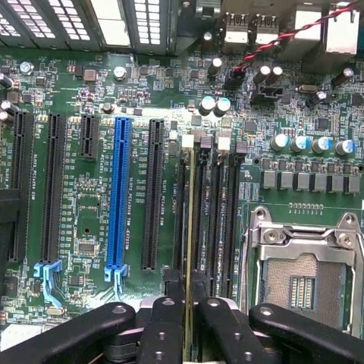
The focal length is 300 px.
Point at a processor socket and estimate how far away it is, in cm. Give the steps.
Location: (302, 280)
Opposite edges: (246, 265), (363, 276)
Apparent span = √((363 − 246)² + (276 − 265)²) = 118 px
Real span ≈ 7.5 cm
Depth = focal length × real span / apparent span = 300 × 7.5 / 118 = 19.1 cm
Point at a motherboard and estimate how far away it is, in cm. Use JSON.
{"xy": [94, 215], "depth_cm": 18.7}
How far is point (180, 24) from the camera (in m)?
0.180
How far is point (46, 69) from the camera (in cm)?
18.8
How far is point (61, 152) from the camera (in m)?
0.186
